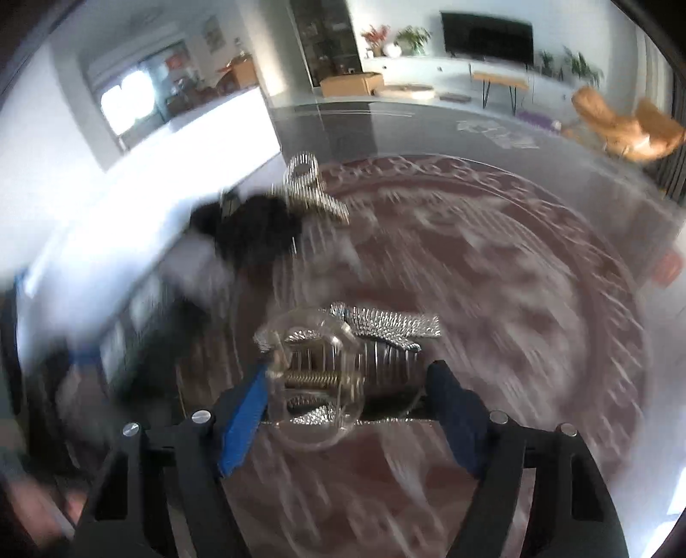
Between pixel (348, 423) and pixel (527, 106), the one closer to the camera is pixel (348, 423).
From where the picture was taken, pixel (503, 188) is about 183 mm away.
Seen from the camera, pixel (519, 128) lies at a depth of 257 mm.
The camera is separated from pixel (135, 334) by 170 mm.
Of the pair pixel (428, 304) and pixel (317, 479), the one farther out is pixel (428, 304).
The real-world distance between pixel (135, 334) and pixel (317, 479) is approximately 190 mm.
